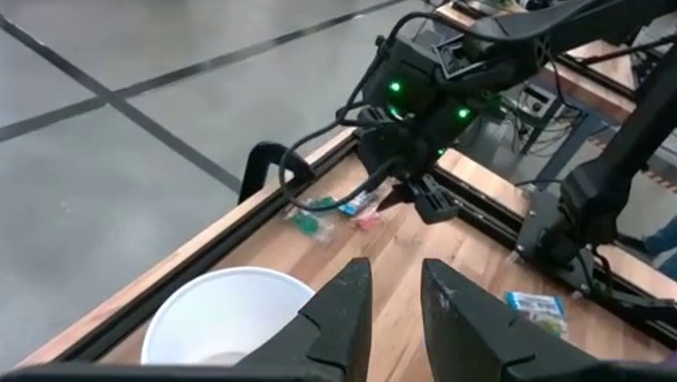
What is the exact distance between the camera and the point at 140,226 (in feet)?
5.276

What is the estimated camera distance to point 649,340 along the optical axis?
2.021ft

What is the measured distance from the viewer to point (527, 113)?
2.885 m

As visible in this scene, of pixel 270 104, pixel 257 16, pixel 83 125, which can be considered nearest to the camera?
pixel 83 125

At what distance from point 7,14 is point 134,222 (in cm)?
163.4

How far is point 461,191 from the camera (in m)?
0.732

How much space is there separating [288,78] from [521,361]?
2.803 metres

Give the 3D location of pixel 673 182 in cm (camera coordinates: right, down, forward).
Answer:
(264.2, -7.1, 326.8)

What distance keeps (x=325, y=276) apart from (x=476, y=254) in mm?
250

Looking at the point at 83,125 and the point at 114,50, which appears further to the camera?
the point at 114,50

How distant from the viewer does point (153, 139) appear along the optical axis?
198.1cm

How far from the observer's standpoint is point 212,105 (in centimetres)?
230.6

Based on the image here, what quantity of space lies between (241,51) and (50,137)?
1.326 metres

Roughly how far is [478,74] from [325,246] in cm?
28.2

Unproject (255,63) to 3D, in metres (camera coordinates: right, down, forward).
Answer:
(-0.510, -0.789, 2.761)

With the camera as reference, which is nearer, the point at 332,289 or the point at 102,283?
the point at 332,289

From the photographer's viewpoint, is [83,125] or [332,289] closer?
[332,289]

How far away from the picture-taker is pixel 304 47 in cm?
314.7

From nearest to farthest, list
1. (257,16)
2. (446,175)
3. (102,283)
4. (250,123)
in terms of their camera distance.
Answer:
1. (446,175)
2. (102,283)
3. (250,123)
4. (257,16)

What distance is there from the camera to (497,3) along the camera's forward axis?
165.5cm

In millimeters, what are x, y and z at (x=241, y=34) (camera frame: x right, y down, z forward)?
(-651, -1053, 2992)

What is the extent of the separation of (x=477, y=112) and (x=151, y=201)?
151.5cm

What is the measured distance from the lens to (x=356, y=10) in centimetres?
404.6
